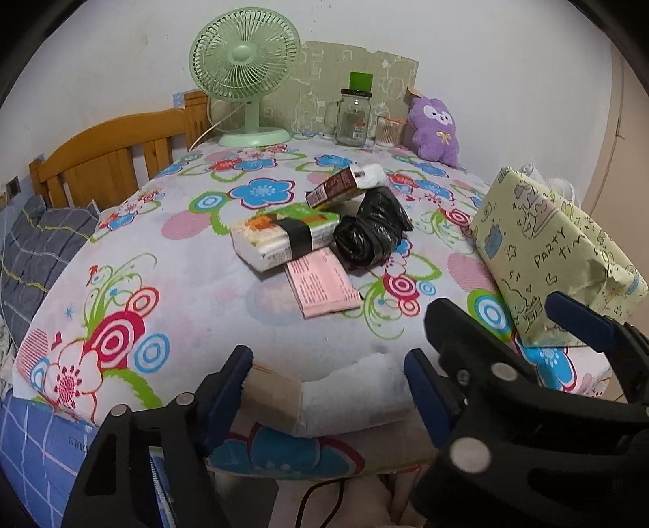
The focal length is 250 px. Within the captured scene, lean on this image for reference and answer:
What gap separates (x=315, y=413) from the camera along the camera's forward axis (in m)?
0.099

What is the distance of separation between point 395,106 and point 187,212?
24.73 inches

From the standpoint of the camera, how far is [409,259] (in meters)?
0.211

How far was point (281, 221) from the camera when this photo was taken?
0.171m

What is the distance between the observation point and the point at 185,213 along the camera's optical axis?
0.238 metres

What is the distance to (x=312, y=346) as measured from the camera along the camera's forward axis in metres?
0.141

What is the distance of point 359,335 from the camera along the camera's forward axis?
150 millimetres

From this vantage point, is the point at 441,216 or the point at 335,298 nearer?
the point at 335,298

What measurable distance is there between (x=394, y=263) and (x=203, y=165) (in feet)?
1.191

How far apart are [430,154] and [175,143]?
0.706 metres

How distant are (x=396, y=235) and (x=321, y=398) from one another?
14.9cm

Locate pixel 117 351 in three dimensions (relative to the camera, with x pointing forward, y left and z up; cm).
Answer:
(11.4, 13.5, -4.3)

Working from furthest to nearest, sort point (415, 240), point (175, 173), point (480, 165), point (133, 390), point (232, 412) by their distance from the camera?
point (480, 165)
point (175, 173)
point (415, 240)
point (133, 390)
point (232, 412)

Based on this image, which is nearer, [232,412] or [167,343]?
[232,412]

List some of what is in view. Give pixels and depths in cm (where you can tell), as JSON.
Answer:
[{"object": "mint-green desk fan", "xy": [246, 61]}, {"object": "small brown carton", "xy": [335, 191], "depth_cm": 21.5}, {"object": "crumpled black plastic bag", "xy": [371, 234], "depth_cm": 17.1}, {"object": "flat pink packet", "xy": [323, 286], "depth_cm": 16.4}, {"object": "black band", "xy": [300, 238]}, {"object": "purple plush rabbit", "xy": [435, 130], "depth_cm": 49.6}]

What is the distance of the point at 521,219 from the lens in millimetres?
161

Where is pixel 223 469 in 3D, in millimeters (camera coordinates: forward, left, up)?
(90, 51, -92)

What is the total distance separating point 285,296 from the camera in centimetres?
16.7
